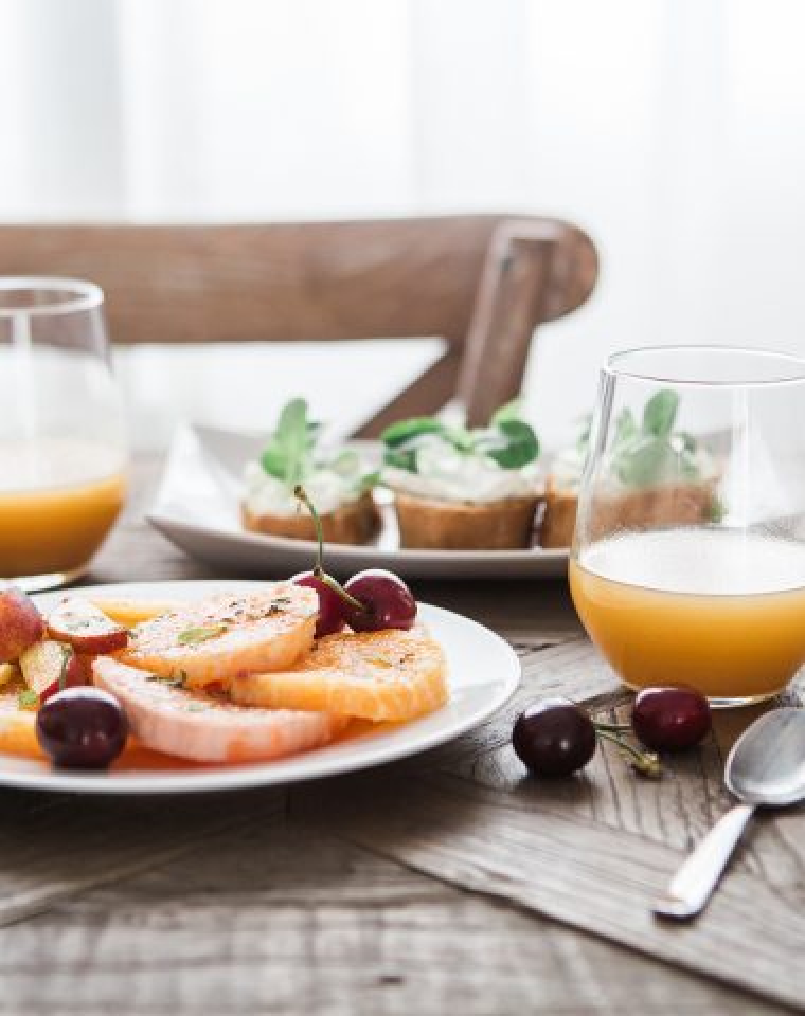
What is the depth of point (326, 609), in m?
0.807
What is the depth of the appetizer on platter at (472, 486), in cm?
102.4
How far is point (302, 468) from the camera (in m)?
1.021
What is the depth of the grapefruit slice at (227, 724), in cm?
72.0
